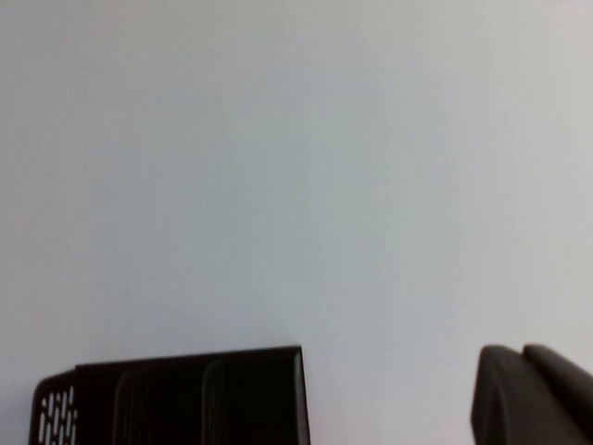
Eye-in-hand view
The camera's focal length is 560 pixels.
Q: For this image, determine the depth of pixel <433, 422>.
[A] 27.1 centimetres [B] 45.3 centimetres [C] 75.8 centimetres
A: B
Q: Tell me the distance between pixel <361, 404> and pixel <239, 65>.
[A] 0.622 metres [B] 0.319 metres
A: B
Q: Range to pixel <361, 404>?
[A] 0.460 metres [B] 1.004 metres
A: A
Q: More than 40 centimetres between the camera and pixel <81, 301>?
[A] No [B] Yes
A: B
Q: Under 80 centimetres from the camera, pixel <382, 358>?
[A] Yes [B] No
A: A
